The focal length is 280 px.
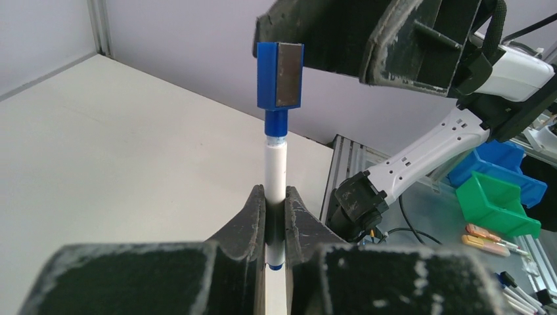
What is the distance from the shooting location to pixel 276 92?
0.319ft

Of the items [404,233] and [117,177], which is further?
[404,233]

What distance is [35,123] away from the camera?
56.9cm

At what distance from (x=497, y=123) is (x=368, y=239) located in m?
0.312

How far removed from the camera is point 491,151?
0.855 metres

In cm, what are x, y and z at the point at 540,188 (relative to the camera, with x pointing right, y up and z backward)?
(69.6, -8.0, -74.6)

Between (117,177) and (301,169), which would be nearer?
(117,177)

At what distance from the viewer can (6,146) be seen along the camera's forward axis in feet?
1.696

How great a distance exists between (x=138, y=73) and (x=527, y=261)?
110.6cm

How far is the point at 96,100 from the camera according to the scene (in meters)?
0.659

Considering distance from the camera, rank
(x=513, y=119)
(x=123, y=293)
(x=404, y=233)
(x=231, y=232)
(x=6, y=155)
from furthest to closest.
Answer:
(x=404, y=233) > (x=6, y=155) > (x=513, y=119) > (x=231, y=232) > (x=123, y=293)

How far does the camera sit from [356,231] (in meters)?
0.511

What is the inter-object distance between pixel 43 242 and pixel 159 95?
0.429 meters

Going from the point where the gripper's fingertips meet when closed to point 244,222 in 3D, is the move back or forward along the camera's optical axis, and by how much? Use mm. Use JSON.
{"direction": "back", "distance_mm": 55}

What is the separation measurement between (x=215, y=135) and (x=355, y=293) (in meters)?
0.680

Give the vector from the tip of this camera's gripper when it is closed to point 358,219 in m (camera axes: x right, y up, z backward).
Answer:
(0.139, -0.088, -0.339)

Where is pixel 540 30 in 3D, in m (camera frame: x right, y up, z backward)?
(0.514, 0.252, -0.552)

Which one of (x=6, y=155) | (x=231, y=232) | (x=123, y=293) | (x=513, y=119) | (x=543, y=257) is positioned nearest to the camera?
(x=123, y=293)

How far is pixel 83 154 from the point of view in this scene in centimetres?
55.0

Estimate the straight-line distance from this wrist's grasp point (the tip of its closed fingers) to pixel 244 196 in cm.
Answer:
44.9

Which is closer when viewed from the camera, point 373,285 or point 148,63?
point 373,285

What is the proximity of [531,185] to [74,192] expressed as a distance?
1.060 meters

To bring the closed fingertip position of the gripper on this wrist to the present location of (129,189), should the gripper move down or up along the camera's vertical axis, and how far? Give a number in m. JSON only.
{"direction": "down", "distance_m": 0.041}

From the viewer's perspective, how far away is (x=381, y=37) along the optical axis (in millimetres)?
95

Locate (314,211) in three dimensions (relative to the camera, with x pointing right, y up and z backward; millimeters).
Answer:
(75, -115, -612)

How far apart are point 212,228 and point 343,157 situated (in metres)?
0.404

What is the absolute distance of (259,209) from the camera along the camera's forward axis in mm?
108
